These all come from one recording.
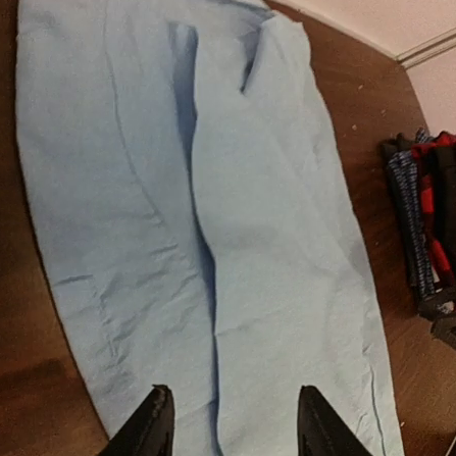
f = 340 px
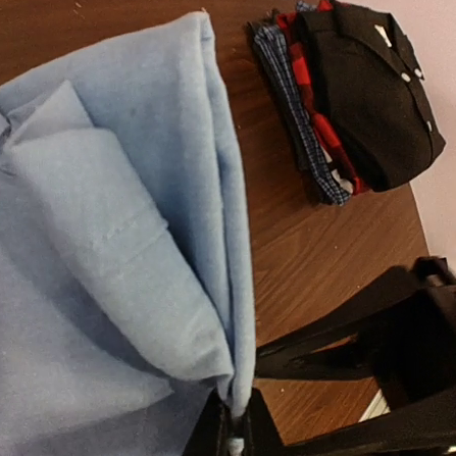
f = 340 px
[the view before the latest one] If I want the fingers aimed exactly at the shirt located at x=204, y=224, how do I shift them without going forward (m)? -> left: 0.018 m, up: 0.007 m
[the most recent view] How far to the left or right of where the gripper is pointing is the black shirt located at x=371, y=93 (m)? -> right: 0.143 m
